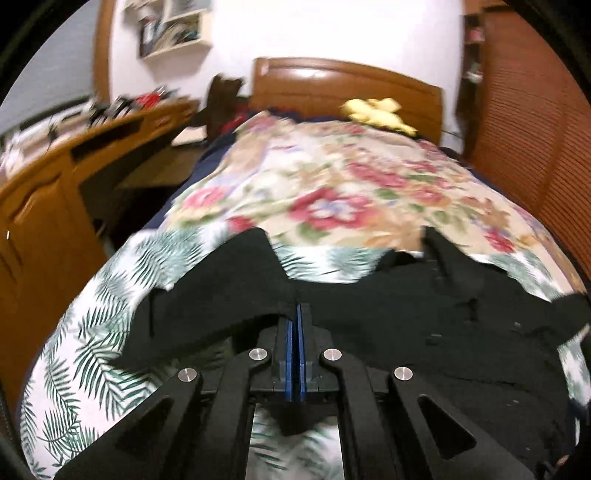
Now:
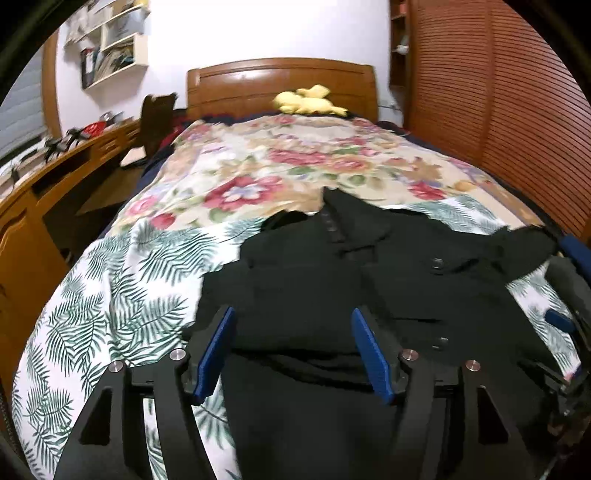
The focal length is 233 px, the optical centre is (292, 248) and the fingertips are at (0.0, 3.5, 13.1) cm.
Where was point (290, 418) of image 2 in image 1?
out of view
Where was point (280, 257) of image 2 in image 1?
[396, 305]
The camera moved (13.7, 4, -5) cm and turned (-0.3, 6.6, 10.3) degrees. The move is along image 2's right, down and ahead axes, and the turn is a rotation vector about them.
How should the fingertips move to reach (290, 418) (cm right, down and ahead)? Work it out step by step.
Same point in image 1: out of view, so can't triangulate
Estimated depth ≈ 17.5 cm
Right of the camera ≈ -0.2 cm
Down from the camera ≈ 16.0 cm
From the fingertips = (right, down, depth) − fingertips = (-0.2, 16.0, 17.5) − (0.0, 3.5, 13.1) = (-0.2, 12.5, 4.4) cm
If I closed now, would that point be between the fingertips? no
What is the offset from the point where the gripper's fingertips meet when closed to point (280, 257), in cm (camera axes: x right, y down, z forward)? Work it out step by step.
Same point in image 1: (396, 305)
Lens distortion: too large to triangulate
Estimated depth ≈ 34.6 cm
Right of the camera = (x − centre x) × depth ÷ focal length = (280 − 292) × 34.6 ÷ 233 = -1.8 cm
Down from the camera = (y − centre y) × depth ÷ focal length = (257 − 248) × 34.6 ÷ 233 = 1.3 cm
From the fingertips = (right, down, depth) − fingertips = (-1.8, 1.3, 34.6) − (0.0, 3.5, 13.1) = (-1.8, -2.2, 21.5) cm
If I closed now, would that point be between the fingertips? no
